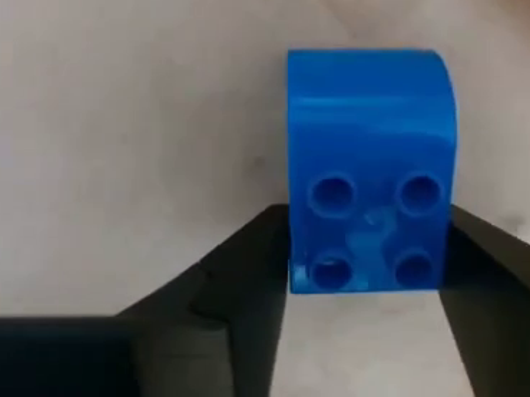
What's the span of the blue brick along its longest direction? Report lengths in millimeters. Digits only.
47
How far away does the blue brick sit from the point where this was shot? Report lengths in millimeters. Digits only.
81
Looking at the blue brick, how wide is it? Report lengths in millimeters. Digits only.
29
